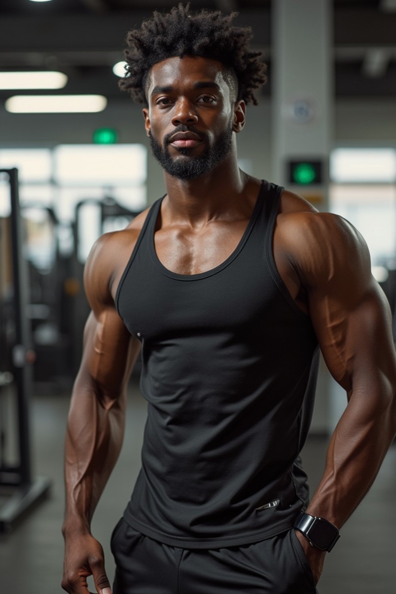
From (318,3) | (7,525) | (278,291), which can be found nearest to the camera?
(278,291)

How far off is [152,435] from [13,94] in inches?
304

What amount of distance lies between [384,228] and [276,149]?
6.12 m

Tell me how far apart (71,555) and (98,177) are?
9.21 meters

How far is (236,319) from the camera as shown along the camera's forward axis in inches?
45.4

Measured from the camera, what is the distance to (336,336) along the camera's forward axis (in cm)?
117

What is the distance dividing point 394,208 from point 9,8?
6339 mm

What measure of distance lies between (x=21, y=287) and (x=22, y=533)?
1.18m

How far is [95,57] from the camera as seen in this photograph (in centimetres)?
691

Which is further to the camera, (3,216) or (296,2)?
(3,216)

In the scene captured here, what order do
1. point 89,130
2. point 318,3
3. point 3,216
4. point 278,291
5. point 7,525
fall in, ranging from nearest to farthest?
point 278,291 → point 7,525 → point 318,3 → point 3,216 → point 89,130

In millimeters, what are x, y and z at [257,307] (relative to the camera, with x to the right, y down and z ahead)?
(97, 17, 1147)

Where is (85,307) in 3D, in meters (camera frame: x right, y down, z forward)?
(-1.09, 0.10, 6.75)

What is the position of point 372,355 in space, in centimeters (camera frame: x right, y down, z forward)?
(29, 10, 117)

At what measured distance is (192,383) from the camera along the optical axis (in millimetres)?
1200

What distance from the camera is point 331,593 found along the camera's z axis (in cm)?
260

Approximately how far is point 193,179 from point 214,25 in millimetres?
276

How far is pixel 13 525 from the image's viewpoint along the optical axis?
3314 millimetres

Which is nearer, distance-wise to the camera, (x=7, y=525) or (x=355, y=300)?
(x=355, y=300)

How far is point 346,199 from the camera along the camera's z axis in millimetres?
10520

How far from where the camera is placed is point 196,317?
1.18 m

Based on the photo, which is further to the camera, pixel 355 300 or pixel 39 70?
pixel 39 70

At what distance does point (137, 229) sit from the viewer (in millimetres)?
1379
